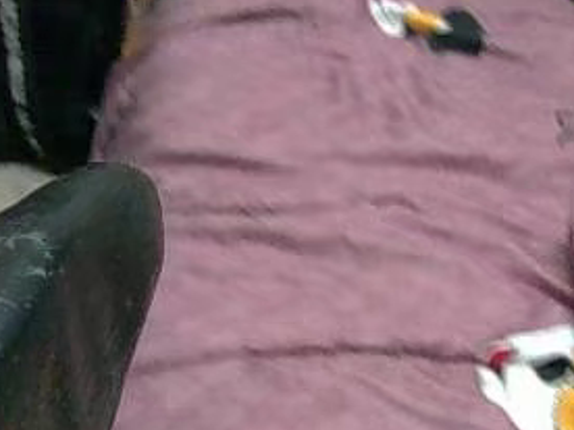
Could you check which is nearer to the camera, point (564, 15) or the blanket at (392, 198)?
Answer:
The blanket at (392, 198) is nearer the lens.
Order point (23, 75) and point (425, 354) by distance to the camera: which is closest?
Answer:
Point (425, 354) is nearer.
58 in: is point (392, 158) farther than that from the camera?
Answer:
no
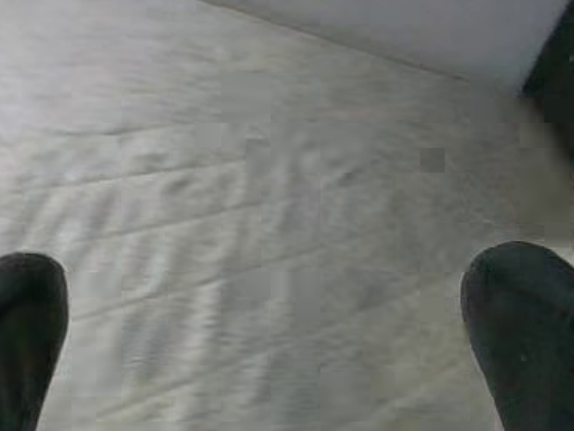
Could you check which is nearer to the camera, point (120, 49) or the bed at (237, 232)?
Answer:
The bed at (237, 232) is nearer the lens.
Order point (156, 72) and point (259, 361) by distance to the camera: which is closest?
Answer:
Point (259, 361) is nearer.
24 in: is point (190, 145) farther than that from the camera?
Answer:
yes
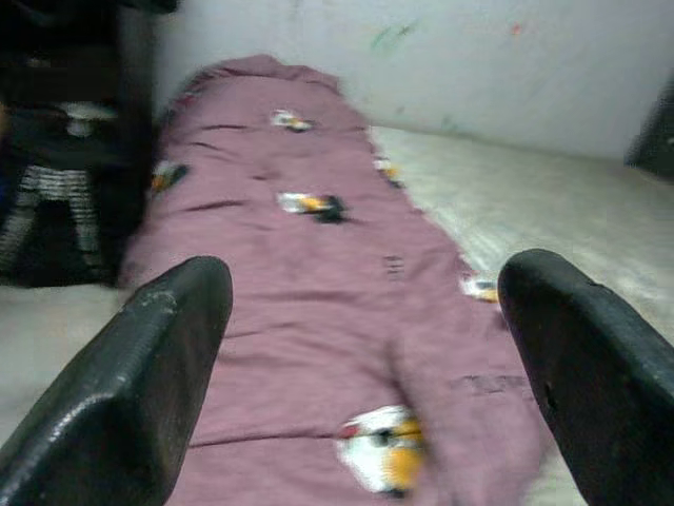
Could you check which is nearer to the camera, the blanket at (305, 306) or point (103, 148)?
Answer:
The blanket at (305, 306) is nearer the lens.
Order point (263, 288) and point (476, 487) by distance to the camera: which is closest?
Answer:
Point (476, 487) is nearer.
5.8 in: is point (431, 419) farther than that from the camera?
Answer:
yes
